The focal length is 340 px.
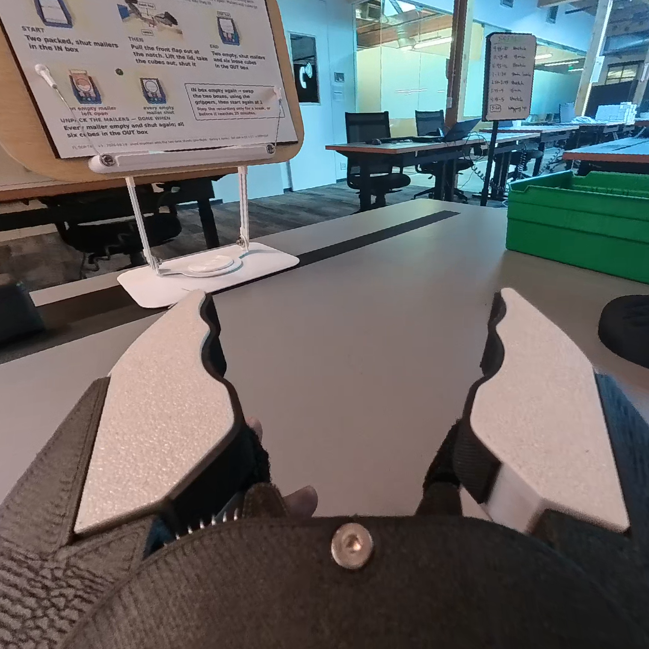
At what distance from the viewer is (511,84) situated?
1405mm

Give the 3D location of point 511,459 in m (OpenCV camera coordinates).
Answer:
(0.036, 0.025, 0.063)

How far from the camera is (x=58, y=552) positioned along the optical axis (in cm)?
5.8

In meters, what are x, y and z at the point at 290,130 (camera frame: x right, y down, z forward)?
(-0.046, -0.283, 0.492)

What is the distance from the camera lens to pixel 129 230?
1483mm

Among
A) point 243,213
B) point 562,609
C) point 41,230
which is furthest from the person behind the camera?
point 41,230

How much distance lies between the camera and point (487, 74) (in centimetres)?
137.5

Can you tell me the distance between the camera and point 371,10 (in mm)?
4665

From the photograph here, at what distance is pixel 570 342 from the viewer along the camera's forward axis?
0.288 ft

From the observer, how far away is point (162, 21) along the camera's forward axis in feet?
1.283

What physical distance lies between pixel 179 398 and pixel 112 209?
189.4cm

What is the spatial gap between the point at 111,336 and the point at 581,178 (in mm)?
750

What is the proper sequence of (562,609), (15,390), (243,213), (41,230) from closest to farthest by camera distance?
1. (562,609)
2. (15,390)
3. (243,213)
4. (41,230)

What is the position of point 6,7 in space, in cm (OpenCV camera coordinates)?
(-28.4, -28.8, 32.7)

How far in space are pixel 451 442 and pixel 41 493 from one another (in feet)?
0.694

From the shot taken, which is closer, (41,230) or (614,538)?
(614,538)

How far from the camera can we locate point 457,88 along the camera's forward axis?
395.4cm

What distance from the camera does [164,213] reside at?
1967mm

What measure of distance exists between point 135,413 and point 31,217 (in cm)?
183.1

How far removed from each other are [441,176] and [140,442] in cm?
363.7

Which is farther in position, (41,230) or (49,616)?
(41,230)

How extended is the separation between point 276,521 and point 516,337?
0.246 feet
